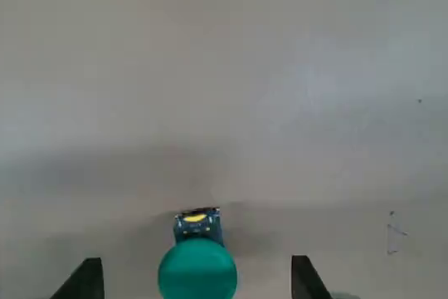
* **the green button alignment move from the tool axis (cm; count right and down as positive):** -0.1, 0.8
